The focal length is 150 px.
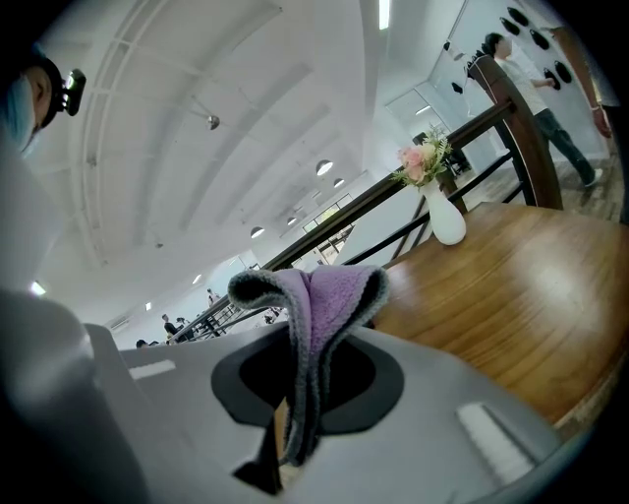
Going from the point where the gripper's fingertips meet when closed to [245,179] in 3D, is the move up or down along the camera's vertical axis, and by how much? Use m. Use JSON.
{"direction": "up", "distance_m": 2.604}

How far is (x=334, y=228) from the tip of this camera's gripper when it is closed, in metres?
0.709

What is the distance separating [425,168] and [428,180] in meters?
0.053

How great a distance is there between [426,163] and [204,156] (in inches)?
188.16

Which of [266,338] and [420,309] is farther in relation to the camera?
[420,309]

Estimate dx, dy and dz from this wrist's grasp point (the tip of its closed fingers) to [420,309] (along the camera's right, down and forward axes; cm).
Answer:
(36.7, 14.1, 30.7)

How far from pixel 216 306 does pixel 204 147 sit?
3951 millimetres

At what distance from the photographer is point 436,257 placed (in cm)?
53.1

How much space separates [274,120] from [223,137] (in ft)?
4.712

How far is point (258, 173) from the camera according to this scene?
15.977 feet

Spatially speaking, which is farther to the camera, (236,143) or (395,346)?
(236,143)

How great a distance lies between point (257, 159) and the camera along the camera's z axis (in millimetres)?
4289

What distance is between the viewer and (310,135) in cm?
419.8

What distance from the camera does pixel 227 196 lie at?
492.9cm

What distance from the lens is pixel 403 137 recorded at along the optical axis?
2680 mm

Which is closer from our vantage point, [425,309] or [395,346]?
[395,346]

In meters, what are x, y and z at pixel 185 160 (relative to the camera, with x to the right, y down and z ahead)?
(-3.263, -2.329, 2.798)

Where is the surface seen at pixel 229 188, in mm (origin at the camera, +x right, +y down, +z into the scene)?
(-2933, -2235, 4697)

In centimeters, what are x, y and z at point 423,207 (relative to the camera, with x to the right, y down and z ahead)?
(179.4, -70.9, 202.7)

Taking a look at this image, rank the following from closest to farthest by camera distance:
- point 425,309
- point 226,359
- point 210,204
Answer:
point 226,359, point 425,309, point 210,204

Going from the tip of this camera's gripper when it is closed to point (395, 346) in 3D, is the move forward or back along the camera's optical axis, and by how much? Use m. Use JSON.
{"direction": "back", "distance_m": 0.040}

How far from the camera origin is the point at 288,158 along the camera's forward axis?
4840mm

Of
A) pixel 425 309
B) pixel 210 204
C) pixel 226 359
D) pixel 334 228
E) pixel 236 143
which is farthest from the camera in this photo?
pixel 210 204

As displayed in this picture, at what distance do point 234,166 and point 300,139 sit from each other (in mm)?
2309

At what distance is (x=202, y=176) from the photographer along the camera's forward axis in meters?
3.602

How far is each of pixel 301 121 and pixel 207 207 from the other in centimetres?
432.0

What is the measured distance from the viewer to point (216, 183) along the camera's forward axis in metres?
4.159
